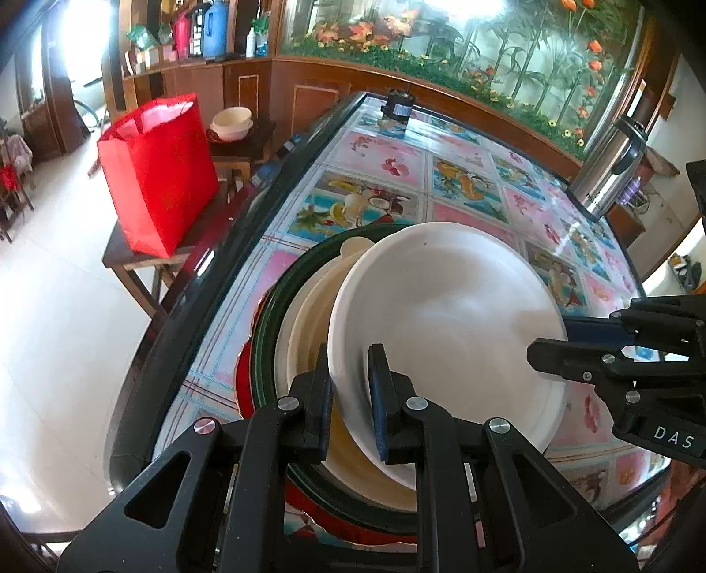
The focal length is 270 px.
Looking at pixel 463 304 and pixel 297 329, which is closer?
pixel 297 329

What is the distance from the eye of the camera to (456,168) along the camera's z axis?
0.401 m

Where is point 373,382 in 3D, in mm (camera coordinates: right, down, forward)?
(8, 33, 91)

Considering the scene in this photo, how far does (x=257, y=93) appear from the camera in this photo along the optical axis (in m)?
1.066

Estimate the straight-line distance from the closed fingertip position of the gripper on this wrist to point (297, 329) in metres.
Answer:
0.031

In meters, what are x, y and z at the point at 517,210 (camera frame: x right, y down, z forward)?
(0.272, -0.126, 0.370)

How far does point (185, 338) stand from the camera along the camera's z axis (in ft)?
0.563

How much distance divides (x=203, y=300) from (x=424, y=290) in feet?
0.532

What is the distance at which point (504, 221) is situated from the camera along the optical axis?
339 mm

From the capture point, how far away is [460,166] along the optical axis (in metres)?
0.409

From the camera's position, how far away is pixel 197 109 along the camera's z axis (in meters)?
0.393

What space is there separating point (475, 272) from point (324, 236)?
0.503ft

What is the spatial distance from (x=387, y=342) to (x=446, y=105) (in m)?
1.306

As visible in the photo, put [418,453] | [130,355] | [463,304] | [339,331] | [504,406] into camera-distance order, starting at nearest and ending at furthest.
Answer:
[418,453], [339,331], [504,406], [463,304], [130,355]

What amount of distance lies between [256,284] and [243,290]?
12 millimetres

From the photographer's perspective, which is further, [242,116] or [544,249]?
[242,116]

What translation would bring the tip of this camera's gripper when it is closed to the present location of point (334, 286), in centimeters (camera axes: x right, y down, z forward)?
(-0.7, -3.6, 0.3)

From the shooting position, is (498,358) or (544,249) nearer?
(498,358)

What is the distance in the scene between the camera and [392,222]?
286 mm

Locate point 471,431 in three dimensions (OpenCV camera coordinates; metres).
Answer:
(0.037, 0.044, 0.069)

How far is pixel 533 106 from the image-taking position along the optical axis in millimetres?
914

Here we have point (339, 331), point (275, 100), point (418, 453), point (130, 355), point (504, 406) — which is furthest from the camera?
point (275, 100)

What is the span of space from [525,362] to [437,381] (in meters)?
0.055

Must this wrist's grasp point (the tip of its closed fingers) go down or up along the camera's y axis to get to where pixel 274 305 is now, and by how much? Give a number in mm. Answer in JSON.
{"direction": "up", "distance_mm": 27}

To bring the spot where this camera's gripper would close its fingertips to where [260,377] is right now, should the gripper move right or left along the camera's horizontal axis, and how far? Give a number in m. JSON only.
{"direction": "left", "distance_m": 0.036}

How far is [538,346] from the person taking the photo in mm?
112

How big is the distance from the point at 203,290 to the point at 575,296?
1.463 ft
